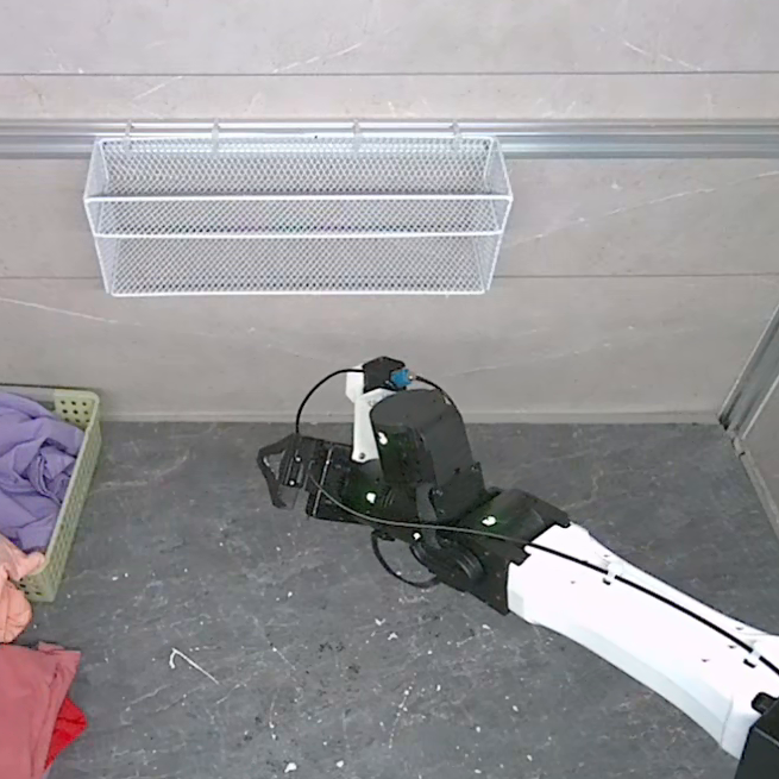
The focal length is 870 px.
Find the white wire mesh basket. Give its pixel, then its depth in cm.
(171, 226), 95.3 cm
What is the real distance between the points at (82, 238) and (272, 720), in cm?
54.5
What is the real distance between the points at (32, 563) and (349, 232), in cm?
50.3
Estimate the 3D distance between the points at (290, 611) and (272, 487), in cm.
31.0
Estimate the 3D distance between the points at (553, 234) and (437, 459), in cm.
54.5
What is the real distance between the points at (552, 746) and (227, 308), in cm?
65.2
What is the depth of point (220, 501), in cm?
114.5
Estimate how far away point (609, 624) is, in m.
0.552
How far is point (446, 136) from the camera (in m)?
0.913
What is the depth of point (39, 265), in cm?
106.8
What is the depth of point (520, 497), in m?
0.638
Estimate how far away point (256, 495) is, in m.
1.147
